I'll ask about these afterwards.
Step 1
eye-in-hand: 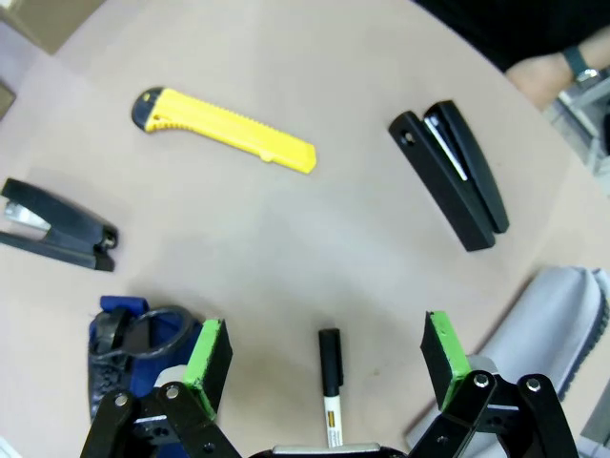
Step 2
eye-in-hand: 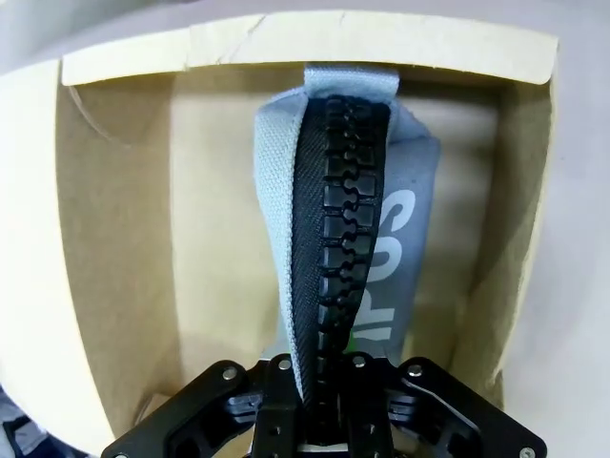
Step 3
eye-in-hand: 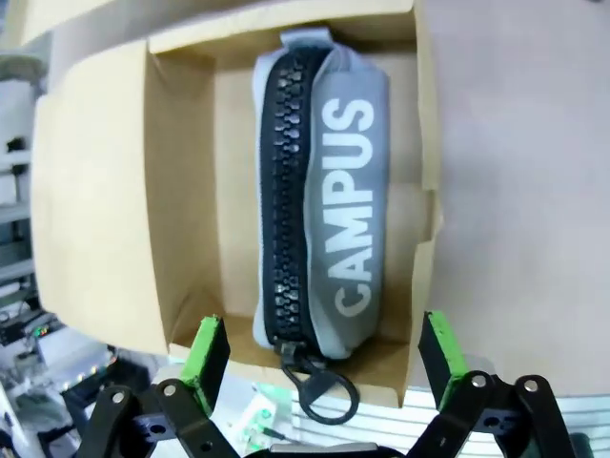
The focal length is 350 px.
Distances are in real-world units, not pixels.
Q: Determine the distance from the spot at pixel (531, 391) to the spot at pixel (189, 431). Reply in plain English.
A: Just about 0.095 m.
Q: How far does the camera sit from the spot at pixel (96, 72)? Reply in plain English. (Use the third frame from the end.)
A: Estimated at 0.191 m.
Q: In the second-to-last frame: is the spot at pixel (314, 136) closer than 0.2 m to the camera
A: yes
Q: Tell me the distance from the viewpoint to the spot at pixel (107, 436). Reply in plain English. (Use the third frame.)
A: 0.070 m, roughly.
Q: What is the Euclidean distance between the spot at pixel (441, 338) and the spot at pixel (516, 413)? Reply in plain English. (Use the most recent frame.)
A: Approximately 0.039 m.
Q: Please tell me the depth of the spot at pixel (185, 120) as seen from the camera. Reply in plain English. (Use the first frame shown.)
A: The spot at pixel (185, 120) sits about 0.187 m away.
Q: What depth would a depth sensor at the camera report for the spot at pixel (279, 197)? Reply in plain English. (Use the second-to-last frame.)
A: Depth: 0.080 m.
